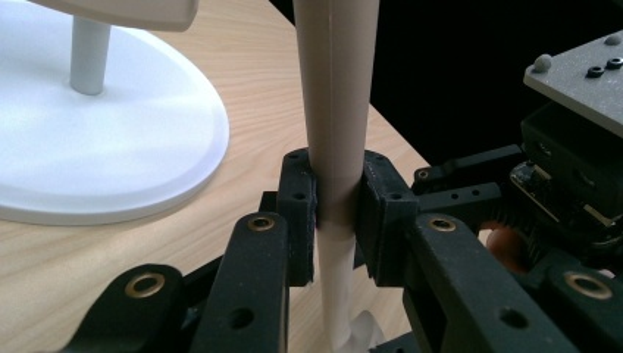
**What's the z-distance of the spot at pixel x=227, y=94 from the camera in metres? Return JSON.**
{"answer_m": 0.326}

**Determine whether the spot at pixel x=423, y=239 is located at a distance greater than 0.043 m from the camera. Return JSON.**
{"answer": true}

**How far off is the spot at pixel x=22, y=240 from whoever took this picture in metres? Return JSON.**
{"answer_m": 0.154}

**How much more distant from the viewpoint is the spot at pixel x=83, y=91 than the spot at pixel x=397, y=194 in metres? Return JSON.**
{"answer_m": 0.128}

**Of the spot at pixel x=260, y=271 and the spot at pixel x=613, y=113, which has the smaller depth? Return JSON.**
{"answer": "spot at pixel x=260, y=271"}

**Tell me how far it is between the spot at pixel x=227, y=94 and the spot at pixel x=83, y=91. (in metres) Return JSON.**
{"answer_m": 0.135}

